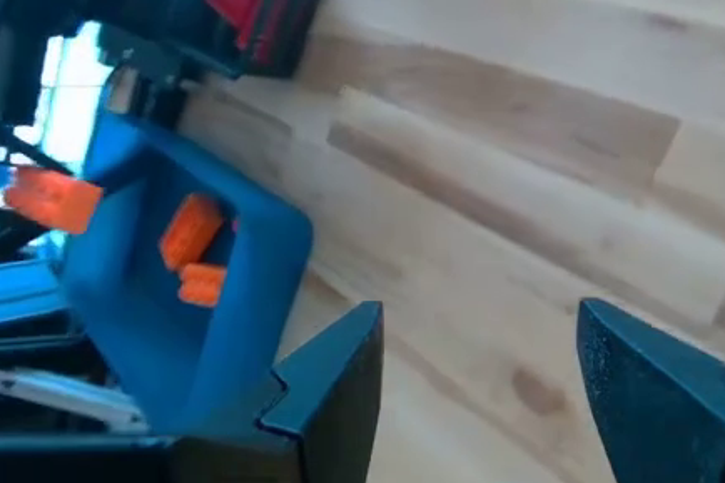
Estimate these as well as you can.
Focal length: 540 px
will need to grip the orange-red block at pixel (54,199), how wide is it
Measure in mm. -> 32 mm
